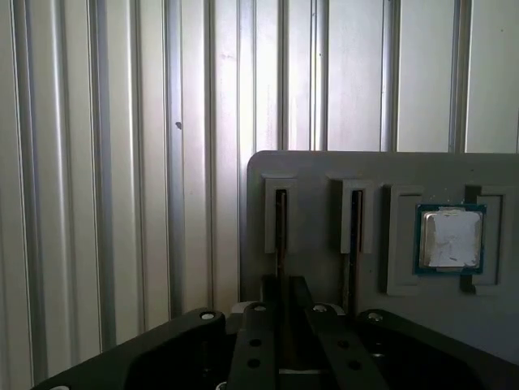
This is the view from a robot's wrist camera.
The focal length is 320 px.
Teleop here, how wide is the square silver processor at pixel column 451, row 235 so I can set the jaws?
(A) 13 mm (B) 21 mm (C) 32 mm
C
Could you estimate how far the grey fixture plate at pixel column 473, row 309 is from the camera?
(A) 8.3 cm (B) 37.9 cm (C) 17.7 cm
C
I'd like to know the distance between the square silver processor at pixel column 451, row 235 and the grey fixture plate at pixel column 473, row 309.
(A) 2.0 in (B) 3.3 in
A
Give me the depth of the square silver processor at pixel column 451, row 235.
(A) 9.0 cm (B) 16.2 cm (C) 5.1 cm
B
